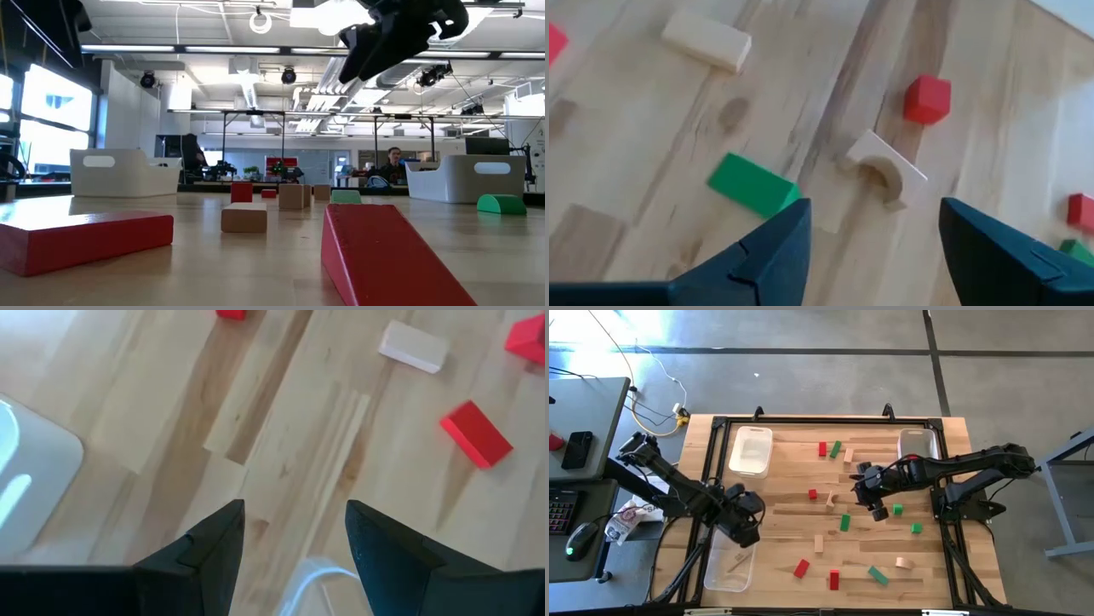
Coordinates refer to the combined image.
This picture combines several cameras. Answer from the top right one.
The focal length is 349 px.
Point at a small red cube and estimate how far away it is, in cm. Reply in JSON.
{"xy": [927, 99], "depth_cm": 28.6}
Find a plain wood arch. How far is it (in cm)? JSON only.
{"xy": [884, 168], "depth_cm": 27.5}
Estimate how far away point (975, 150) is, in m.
0.320
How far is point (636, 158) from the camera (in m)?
0.246
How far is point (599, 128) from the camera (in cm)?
24.5
